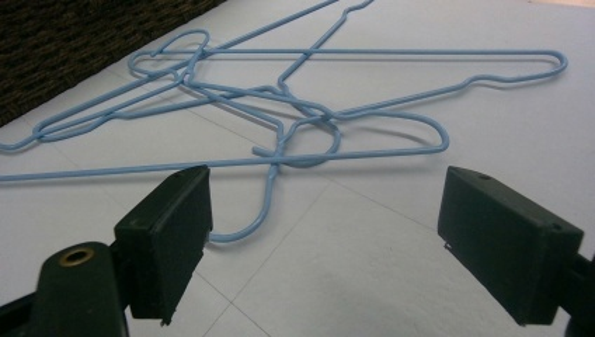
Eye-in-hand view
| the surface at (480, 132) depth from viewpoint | 21 centimeters |
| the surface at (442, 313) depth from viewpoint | 14 centimeters |
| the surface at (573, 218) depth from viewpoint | 16 centimeters |
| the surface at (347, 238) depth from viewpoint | 17 centimeters |
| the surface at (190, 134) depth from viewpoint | 24 centimeters |
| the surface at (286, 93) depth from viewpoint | 26 centimeters |
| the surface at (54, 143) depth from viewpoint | 26 centimeters |
